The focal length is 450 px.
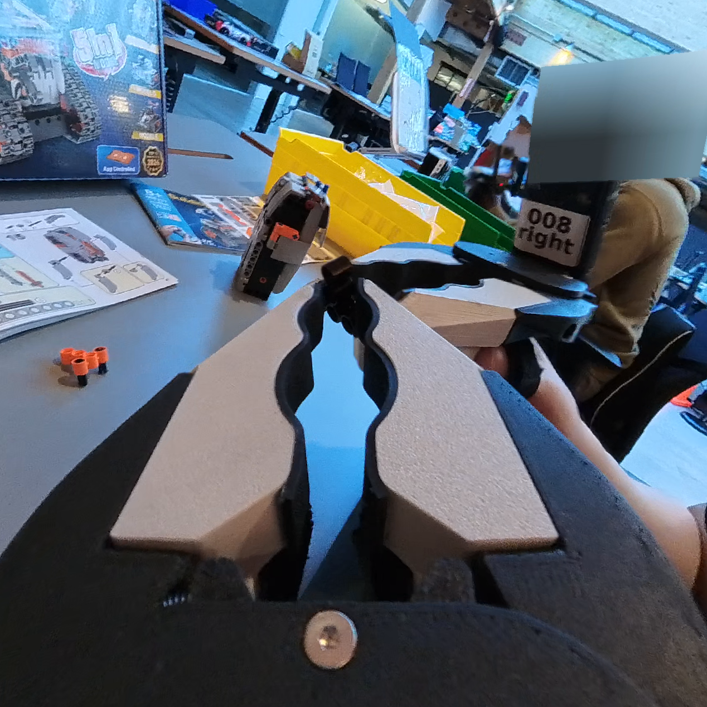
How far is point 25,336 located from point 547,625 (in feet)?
1.02

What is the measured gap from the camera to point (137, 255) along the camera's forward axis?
1.289 feet

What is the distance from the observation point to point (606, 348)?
1.11 meters

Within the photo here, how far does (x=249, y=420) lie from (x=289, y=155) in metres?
0.66

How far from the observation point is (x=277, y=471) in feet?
0.25

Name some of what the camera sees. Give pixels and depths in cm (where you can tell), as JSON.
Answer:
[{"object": "small black pin", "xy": [333, 268], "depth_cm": 14.1}, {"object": "green bin", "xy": [456, 209]}, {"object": "partly built grey model", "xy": [286, 237], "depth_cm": 39.9}]

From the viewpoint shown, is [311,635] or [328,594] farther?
[328,594]

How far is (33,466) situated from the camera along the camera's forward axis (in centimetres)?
21.4

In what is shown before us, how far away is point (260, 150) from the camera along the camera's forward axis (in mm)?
991

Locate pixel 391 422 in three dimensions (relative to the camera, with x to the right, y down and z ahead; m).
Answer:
(0.007, 0.012, 0.084)

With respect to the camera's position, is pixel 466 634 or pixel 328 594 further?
pixel 328 594

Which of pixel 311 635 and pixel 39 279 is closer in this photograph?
pixel 311 635

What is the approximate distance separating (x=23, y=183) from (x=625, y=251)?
1.02 metres

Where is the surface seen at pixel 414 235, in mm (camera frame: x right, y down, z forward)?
(83, -166, 613)

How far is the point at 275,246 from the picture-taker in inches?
15.85

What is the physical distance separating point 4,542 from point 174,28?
2607mm

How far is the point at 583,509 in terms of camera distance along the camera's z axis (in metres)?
0.07

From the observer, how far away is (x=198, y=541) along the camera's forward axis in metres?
0.07
